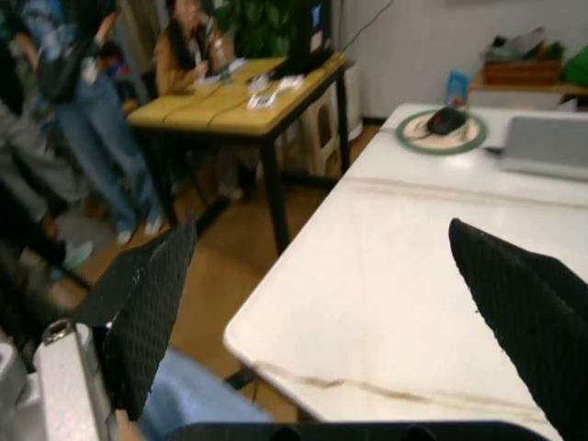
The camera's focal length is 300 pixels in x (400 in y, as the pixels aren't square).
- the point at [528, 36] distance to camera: 5.5 ft
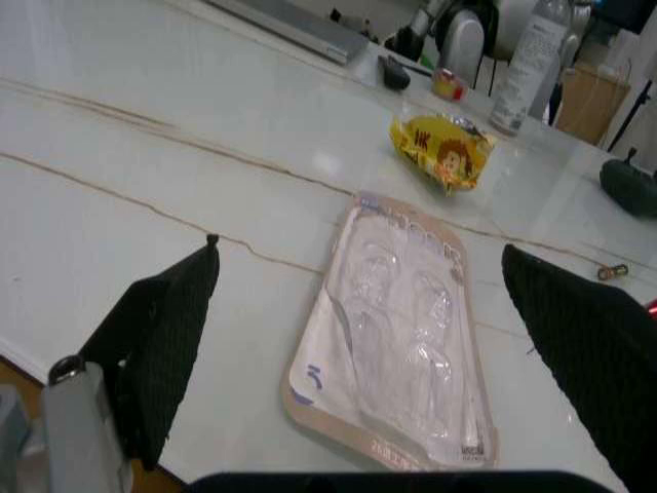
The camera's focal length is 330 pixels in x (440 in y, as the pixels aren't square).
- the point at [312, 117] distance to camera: 1.3 ft
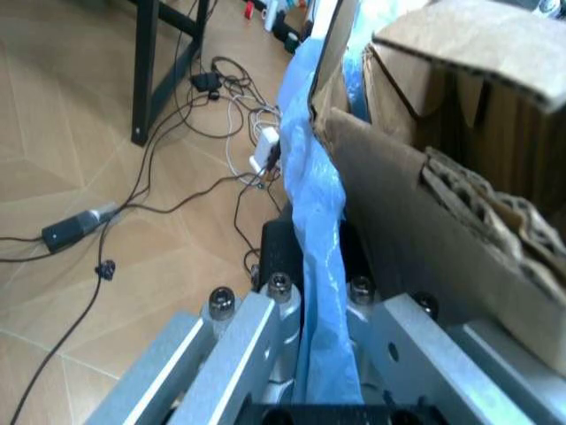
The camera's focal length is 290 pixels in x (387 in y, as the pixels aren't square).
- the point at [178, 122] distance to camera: 4.3 ft
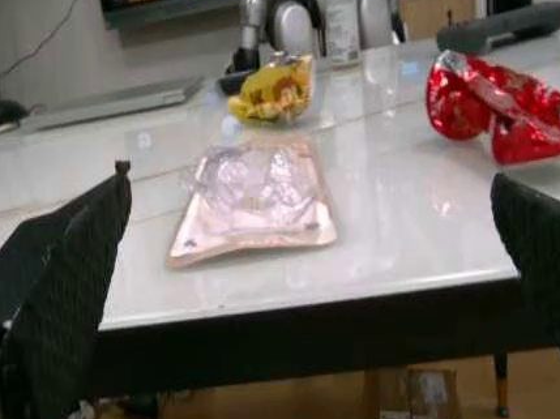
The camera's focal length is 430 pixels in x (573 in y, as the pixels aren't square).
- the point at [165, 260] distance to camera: 0.9 ft
